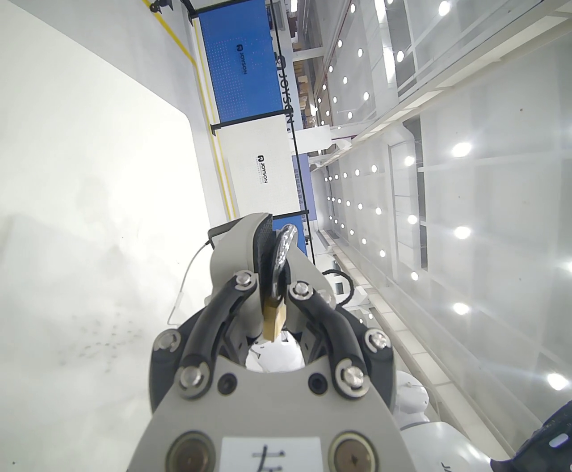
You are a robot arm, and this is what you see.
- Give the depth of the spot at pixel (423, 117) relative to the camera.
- 427.6 centimetres
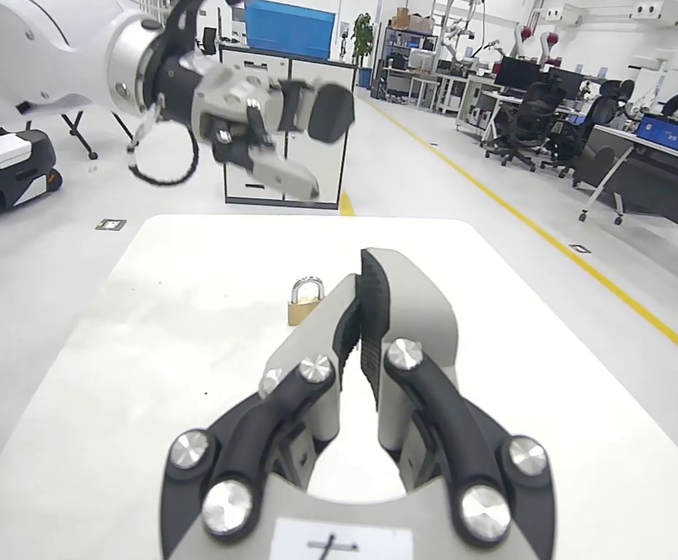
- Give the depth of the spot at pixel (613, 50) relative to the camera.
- 533.9 centimetres
